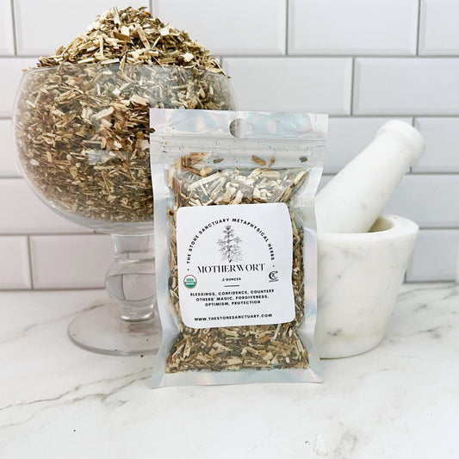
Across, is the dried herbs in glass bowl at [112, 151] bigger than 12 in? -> Nope.
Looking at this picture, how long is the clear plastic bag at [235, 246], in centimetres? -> 15.8
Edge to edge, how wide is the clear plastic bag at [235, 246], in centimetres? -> 9.2
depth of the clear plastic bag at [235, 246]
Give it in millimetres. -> 433
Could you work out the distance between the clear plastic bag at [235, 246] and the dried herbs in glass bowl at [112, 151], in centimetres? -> 9.0
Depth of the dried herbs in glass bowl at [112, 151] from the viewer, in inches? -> 17.1
